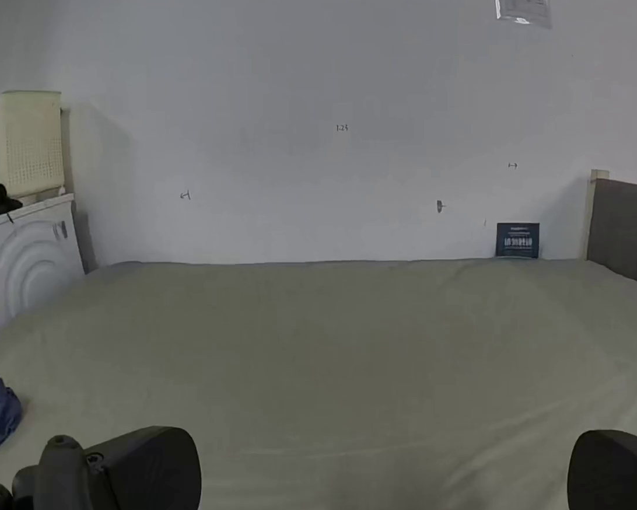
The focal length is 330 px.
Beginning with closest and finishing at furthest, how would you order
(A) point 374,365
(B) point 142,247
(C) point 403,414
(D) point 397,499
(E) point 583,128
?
(D) point 397,499, (C) point 403,414, (A) point 374,365, (E) point 583,128, (B) point 142,247

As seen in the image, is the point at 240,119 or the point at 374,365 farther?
the point at 240,119

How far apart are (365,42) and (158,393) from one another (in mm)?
1159

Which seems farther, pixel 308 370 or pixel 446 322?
pixel 446 322

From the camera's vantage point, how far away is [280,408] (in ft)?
1.526

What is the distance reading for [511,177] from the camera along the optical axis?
1.029 meters

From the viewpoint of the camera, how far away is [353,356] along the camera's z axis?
1.901 ft

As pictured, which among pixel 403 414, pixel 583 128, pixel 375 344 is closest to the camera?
pixel 403 414

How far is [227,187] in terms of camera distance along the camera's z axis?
4.042 feet

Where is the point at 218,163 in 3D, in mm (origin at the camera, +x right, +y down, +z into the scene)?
(-389, -343, 1214)

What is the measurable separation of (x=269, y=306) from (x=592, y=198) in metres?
1.160

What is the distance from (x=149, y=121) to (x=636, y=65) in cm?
202.9

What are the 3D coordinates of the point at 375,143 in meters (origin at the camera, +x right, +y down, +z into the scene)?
(0.187, -0.385, 1.093)

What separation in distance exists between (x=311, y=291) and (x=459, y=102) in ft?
2.632

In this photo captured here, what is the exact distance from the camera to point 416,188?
110.9 centimetres

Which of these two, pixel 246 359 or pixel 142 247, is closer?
pixel 246 359

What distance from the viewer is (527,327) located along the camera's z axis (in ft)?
1.908

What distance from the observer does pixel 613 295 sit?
605 millimetres

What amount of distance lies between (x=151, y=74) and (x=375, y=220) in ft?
3.624

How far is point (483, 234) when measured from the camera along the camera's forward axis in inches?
43.60

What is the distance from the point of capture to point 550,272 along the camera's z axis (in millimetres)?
855

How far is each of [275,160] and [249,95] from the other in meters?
0.264

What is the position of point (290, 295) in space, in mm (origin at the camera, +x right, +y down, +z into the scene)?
(-78, 109, 898)
